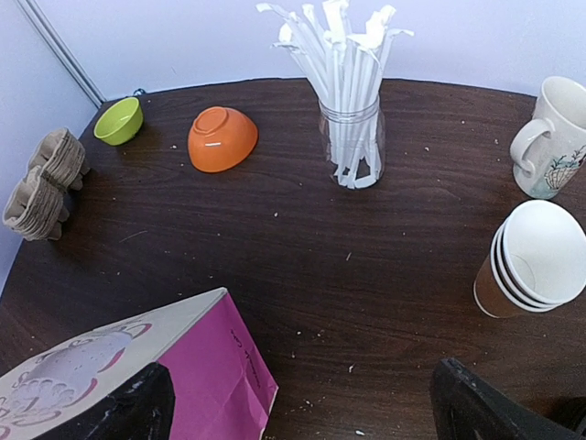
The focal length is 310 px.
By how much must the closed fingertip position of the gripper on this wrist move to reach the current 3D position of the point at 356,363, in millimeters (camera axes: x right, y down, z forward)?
(58, 93, 195)

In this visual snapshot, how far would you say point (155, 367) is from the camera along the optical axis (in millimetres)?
87

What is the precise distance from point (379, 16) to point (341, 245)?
9.64 inches

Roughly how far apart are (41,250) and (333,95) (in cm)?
60.6

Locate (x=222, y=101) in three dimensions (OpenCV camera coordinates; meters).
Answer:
(-0.142, -0.219, 0.547)

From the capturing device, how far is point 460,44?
1.310ft

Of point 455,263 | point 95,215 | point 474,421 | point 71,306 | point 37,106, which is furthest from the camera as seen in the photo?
point 37,106

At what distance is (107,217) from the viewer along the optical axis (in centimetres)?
46.5

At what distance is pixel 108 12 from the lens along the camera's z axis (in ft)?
1.536

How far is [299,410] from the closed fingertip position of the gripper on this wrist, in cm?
22.9

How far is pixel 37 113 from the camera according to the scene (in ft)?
1.806

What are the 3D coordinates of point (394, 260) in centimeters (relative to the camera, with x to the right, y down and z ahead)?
(10.8, 4.8, 33.4)

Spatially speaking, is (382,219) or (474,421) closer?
(474,421)

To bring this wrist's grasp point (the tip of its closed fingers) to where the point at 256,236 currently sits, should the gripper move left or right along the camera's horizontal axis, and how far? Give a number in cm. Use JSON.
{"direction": "left", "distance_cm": 5.2}

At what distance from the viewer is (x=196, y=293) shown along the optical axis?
0.363m

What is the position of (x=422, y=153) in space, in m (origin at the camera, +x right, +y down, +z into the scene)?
(0.171, -0.087, 0.396)

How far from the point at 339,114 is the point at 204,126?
236mm

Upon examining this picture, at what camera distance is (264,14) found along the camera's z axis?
0.446m

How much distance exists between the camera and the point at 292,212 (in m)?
0.392

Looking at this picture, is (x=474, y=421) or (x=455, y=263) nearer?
(x=474, y=421)

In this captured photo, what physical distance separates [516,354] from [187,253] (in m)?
0.416

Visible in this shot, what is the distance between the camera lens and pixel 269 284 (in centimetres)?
35.1

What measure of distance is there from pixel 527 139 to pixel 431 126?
0.188m

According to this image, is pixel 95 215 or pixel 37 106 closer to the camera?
pixel 95 215

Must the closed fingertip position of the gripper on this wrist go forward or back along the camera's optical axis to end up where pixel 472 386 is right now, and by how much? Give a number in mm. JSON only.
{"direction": "back", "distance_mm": 24}

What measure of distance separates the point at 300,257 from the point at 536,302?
0.825ft

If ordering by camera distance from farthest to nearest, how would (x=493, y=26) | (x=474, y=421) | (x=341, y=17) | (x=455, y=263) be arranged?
(x=493, y=26) → (x=455, y=263) → (x=341, y=17) → (x=474, y=421)
